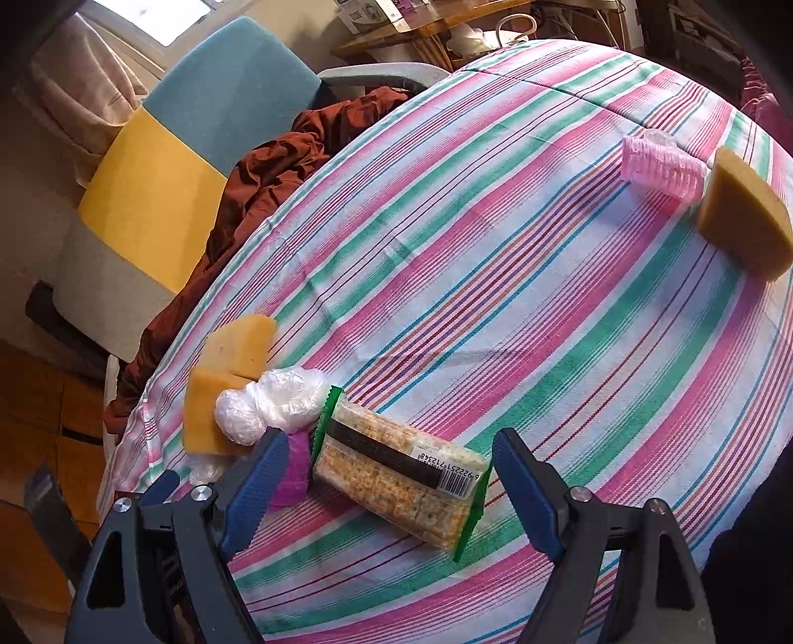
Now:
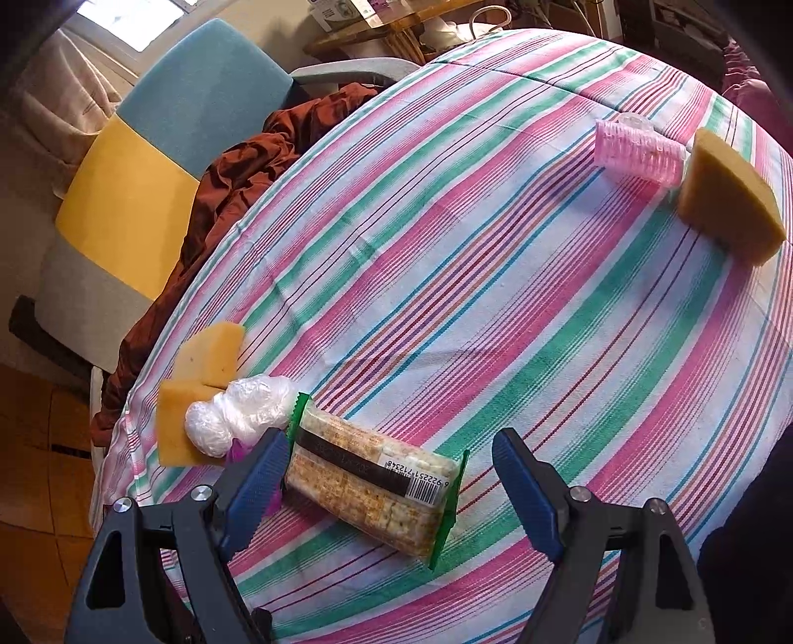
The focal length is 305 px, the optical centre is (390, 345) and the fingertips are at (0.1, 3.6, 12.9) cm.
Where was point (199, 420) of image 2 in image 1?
[230, 407]
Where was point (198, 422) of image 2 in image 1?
[228, 409]
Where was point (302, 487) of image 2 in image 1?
[331, 477]
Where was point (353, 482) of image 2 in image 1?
[384, 474]
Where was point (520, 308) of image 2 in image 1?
[550, 313]
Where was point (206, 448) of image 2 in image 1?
[236, 436]
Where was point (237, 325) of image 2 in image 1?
[268, 318]
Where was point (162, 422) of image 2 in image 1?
[190, 408]
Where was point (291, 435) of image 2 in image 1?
[321, 427]
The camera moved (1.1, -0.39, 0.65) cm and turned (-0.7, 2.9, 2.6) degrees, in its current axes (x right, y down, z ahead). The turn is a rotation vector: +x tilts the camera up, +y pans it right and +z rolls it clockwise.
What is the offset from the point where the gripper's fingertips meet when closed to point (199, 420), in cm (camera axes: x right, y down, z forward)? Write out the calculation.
Same point in image 1: (230, 407)
Lens distortion: too large to triangulate
Estimated depth ≈ 15.1 cm
Right of the camera ≈ -11.3 cm
Down from the camera ≈ 4.4 cm
From the fingertips = (right, down, depth) - fingertips = (-11.3, 4.4, 15.1) - (0.1, 3.6, 12.9) = (-11.4, 0.8, 2.2) cm
Would the fingertips close on that exact spot? no
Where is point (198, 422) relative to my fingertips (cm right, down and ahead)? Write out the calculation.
Same point in image 1: (228, 409)
Lens distortion: too large to triangulate
Estimated depth ≈ 15.1 cm
Right of the camera ≈ -11.4 cm
Down from the camera ≈ 4.6 cm
From the fingertips = (right, down, depth) - fingertips = (-11.4, 4.6, 15.1) - (0.1, 3.6, 12.9) = (-11.5, 1.0, 2.2) cm
Would the fingertips close on that exact spot? no
